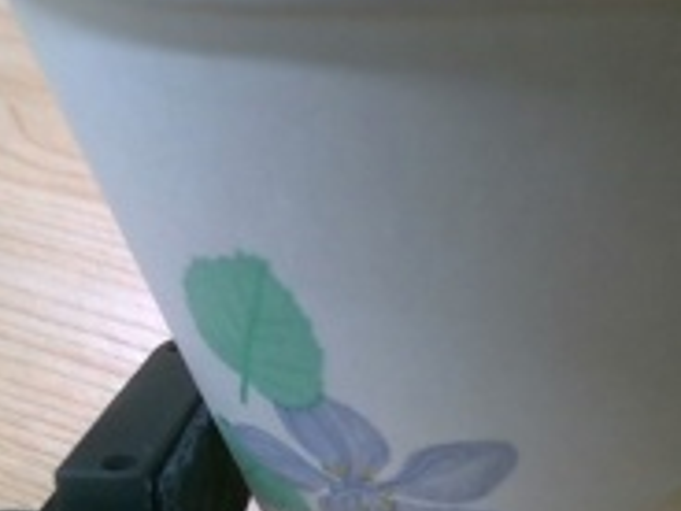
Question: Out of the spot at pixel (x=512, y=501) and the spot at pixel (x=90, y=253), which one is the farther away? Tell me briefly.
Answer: The spot at pixel (x=90, y=253), I'd say.

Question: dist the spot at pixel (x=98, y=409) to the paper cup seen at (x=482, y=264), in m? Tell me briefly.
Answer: 0.13 metres or so.

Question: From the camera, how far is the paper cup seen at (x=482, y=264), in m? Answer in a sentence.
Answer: Its depth is about 0.04 metres.

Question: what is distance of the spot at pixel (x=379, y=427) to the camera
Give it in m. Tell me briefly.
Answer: 0.05 metres from the camera.

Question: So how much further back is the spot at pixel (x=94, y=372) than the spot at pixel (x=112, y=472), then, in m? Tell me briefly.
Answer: About 0.10 metres.

